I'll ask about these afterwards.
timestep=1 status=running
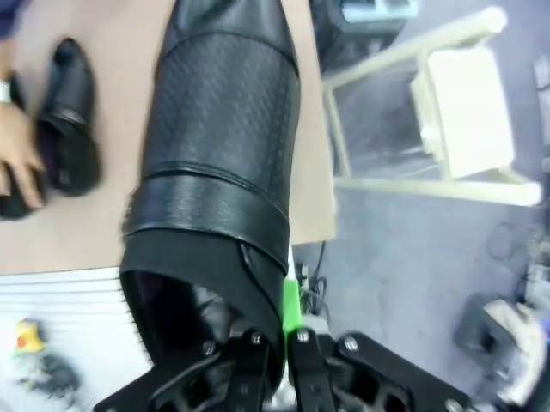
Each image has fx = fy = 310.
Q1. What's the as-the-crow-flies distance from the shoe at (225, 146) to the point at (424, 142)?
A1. 52.5 in

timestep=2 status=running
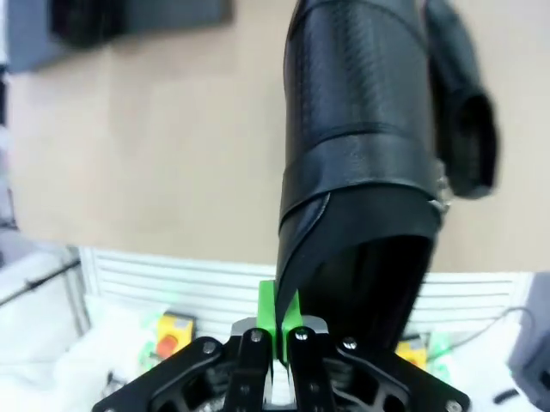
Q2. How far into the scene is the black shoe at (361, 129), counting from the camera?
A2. 4.3 in

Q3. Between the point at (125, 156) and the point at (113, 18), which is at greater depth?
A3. The point at (125, 156)

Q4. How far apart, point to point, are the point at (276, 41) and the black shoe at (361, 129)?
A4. 13.0 in

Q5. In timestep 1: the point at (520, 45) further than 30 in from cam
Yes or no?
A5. Yes

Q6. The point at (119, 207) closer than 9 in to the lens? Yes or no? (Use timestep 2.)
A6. No

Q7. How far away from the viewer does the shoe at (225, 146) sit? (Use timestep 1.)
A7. 4.3 in

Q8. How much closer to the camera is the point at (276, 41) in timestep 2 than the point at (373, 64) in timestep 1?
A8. 18.9 in

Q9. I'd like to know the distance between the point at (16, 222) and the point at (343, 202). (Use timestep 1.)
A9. 47.1 in

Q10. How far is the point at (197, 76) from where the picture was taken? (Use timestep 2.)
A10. 15.8 in

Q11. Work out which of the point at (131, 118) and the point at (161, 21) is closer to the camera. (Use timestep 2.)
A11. The point at (161, 21)

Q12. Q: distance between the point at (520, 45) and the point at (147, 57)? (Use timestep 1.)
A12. 74.2 in

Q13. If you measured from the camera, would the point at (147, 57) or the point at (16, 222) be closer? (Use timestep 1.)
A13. The point at (147, 57)

